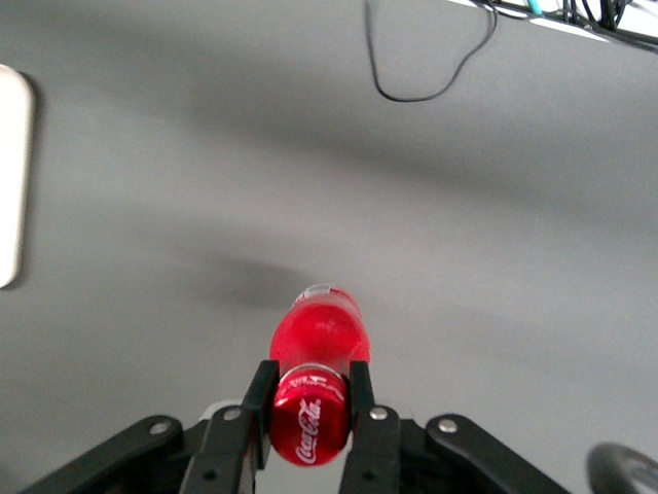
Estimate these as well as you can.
(1) How far is pixel (373,372) from the bottle near (314,385)?
Solution: ~402 mm.
(2) How far is pixel (264,413) from pixel (508,282)?
Solution: ~436 mm.
(3) How far is pixel (342,176) from pixel (460,303)?
Solution: ~213 mm.
(4) How far is pixel (351,63) from pixel (523,120)?
Solution: ~213 mm.
